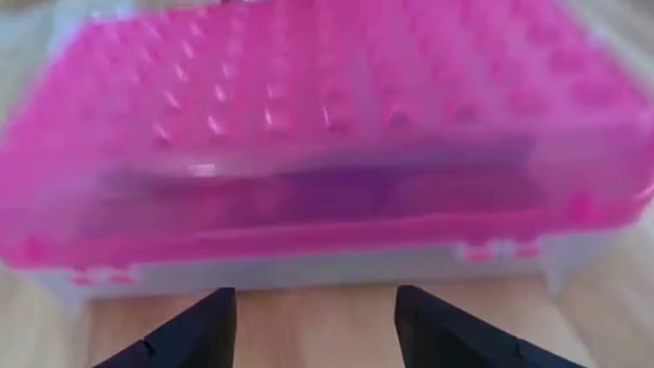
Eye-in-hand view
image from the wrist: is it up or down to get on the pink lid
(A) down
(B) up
B
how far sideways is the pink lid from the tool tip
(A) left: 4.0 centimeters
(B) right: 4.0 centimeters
A
